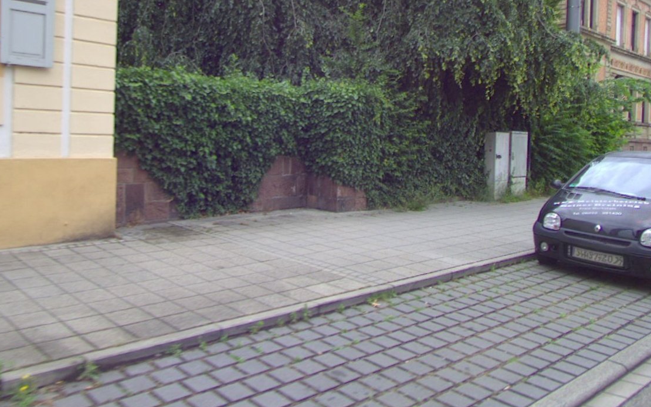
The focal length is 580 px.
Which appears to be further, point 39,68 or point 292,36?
point 292,36

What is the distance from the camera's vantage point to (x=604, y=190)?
8.59 meters

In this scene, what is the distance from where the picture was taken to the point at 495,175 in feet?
42.5

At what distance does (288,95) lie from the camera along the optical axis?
9131mm

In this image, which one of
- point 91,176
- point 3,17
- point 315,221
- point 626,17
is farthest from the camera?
point 626,17

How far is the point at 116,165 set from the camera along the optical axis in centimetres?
728

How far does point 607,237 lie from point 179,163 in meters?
5.21

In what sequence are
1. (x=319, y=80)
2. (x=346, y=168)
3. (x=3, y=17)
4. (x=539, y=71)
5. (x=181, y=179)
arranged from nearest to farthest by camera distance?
(x=3, y=17), (x=181, y=179), (x=346, y=168), (x=319, y=80), (x=539, y=71)

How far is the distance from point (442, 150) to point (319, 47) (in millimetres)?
3085

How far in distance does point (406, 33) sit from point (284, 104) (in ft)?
10.2

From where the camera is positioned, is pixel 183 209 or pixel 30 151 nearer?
pixel 30 151

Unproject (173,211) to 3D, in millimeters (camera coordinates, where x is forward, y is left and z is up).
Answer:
(8045, 2135, -118)

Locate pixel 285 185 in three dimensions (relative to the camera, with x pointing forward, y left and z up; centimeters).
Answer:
(966, 67, 30)

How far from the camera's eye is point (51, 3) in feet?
19.0

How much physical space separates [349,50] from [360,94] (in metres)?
1.96

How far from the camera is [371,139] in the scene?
9.97 m

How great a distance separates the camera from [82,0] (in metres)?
6.09

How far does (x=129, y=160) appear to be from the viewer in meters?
7.43

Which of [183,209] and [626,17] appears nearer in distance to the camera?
[183,209]

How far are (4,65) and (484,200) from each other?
31.5 ft

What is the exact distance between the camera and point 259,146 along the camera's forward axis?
8976mm

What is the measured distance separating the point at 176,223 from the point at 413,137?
4922 millimetres

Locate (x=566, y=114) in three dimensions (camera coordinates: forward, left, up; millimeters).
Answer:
(15175, -5928, 2168)
